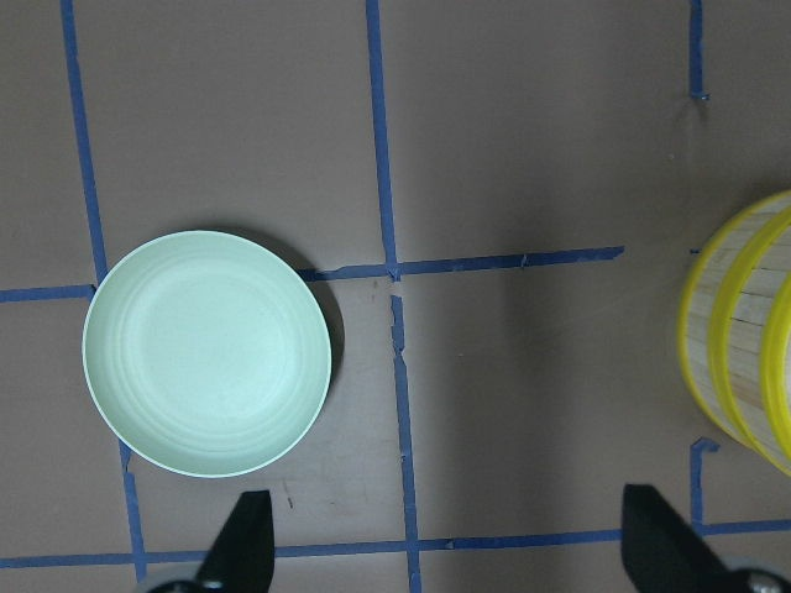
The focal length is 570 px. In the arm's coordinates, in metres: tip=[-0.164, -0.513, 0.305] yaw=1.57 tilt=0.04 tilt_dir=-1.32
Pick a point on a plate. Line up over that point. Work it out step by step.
Plate: at (207, 352)
Where the gripper would land: (429, 324)
Offset right in the picture ≈ -0.184 m
Offset up in the picture ≈ -0.023 m
Picture right, in the arm's axes = (cos(yaw), sin(yaw)) = (cos(1.57), sin(1.57)) = (0.001, 1.000)
Picture up, in the arm's axes = (-sin(yaw), cos(yaw)) = (-1.000, 0.001)
Move = offset right × picture right + offset up × picture up = -0.184 × (0.001, 1.000) + (-0.023) × (-1.000, 0.001) = (0.023, -0.184) m
New position = tip + move = (-0.164, -0.513) + (0.023, -0.184) = (-0.141, -0.697) m
Length of the move = √(0.023² + (-0.184)²) = 0.185 m
Lined up to begin with (within 0.02 m)? 0.185 ≥ 0.02, so no
